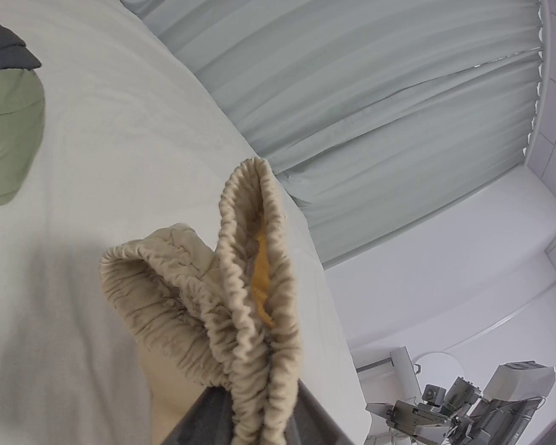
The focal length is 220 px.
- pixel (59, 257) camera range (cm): 13.3
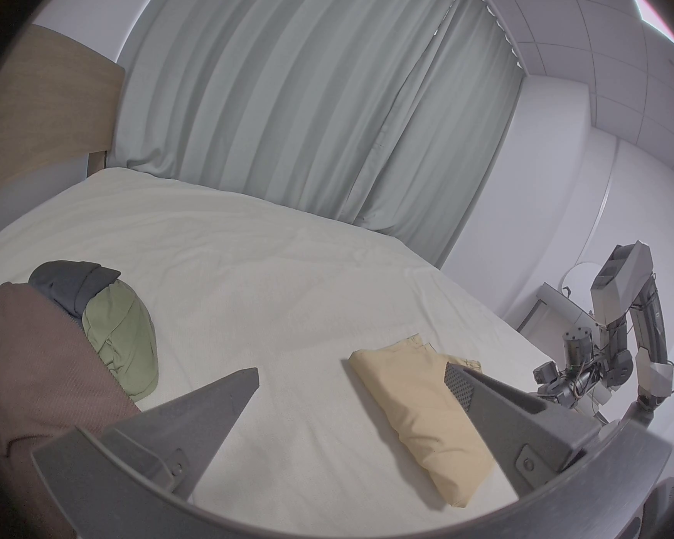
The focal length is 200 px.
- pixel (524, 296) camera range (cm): 160.9
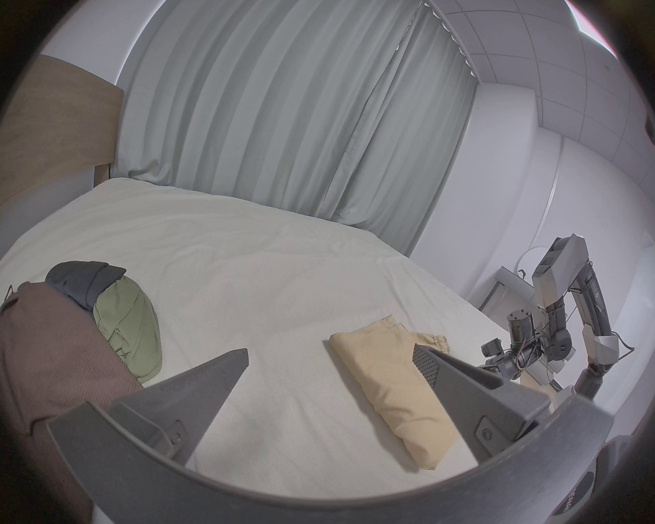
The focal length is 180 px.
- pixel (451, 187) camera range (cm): 170.7
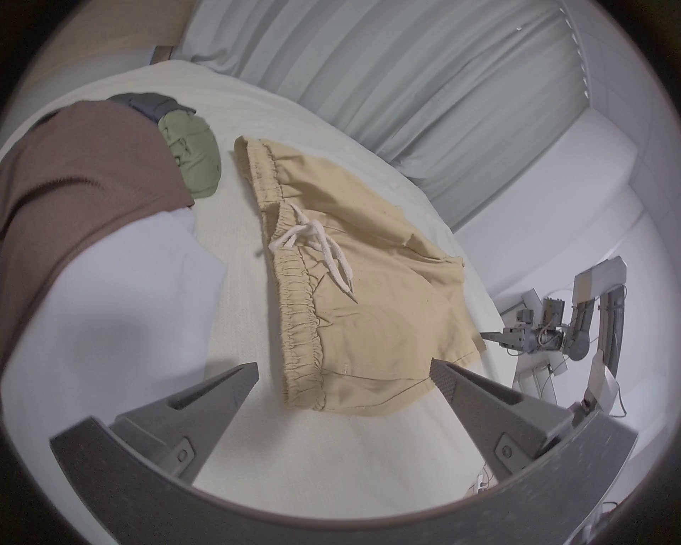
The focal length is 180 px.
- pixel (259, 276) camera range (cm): 15.5
